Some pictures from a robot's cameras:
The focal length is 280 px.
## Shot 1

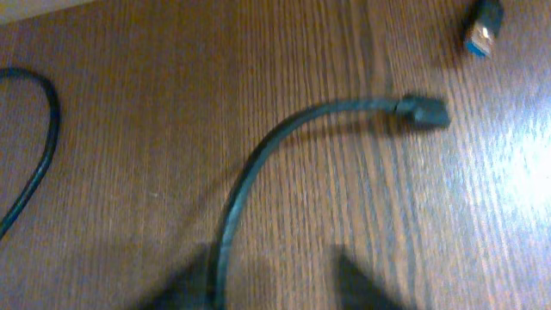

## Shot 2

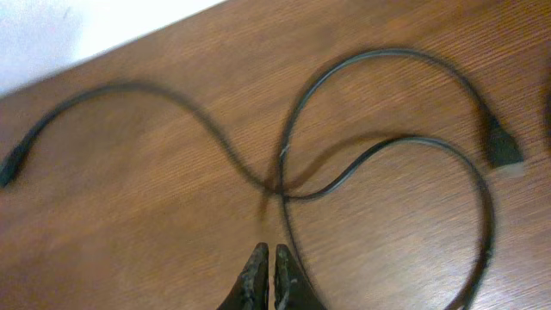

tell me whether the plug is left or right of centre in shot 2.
Right
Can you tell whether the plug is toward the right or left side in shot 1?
Right
